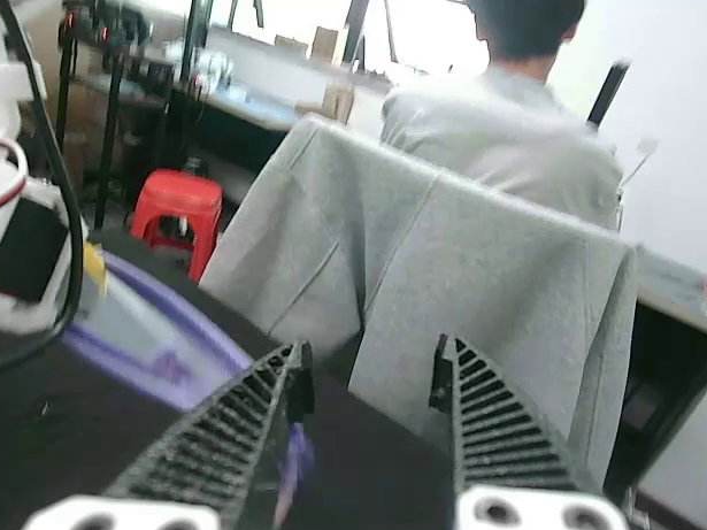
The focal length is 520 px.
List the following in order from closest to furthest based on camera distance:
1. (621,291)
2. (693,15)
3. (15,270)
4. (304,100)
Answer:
(15,270), (621,291), (693,15), (304,100)

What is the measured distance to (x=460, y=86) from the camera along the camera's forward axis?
28.80 inches

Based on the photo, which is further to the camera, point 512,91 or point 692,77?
point 692,77

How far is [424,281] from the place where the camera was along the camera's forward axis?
0.586 m

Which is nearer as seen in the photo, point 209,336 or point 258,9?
point 209,336

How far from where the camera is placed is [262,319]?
2.189ft

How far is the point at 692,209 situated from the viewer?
1.425 meters

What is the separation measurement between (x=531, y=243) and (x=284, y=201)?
283mm

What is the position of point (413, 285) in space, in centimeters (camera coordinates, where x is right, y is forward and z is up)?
(6.8, 59.2, -2.4)

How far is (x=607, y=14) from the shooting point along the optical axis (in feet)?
4.832

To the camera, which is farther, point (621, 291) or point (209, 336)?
point (621, 291)

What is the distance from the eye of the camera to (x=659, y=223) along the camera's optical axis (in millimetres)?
1479

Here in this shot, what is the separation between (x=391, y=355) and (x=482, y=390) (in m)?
0.531

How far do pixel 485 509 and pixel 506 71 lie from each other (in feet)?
2.474

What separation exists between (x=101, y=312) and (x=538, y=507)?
200 millimetres

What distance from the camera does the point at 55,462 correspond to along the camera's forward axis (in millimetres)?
375

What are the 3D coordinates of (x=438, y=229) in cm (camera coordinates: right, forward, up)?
(9.3, 56.9, 3.9)

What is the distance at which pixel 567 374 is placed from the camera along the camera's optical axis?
570 millimetres

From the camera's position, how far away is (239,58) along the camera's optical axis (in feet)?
7.483

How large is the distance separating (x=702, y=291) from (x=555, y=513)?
1.413 m

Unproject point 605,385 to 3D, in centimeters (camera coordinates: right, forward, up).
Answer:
(27.7, 57.9, -13.3)

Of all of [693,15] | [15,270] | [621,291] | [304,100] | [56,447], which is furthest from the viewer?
[304,100]

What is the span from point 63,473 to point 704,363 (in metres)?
1.388
